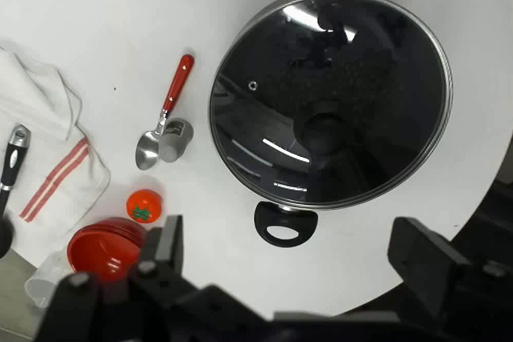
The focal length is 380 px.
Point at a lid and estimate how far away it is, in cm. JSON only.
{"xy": [363, 88], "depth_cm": 47.1}
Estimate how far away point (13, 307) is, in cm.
239.3
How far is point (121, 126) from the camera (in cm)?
59.1
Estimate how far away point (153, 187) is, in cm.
64.9
